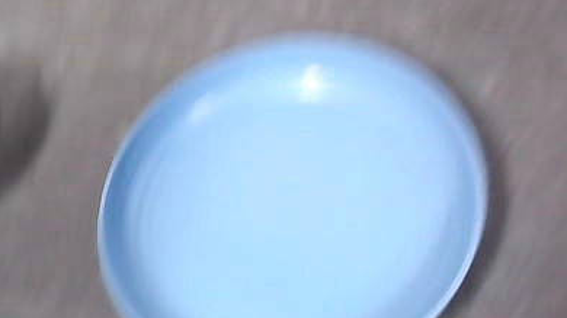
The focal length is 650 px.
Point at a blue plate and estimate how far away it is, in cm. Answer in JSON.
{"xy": [294, 205], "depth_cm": 36.2}
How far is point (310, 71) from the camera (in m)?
0.383
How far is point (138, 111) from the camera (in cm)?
42.5
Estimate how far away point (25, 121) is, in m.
0.453
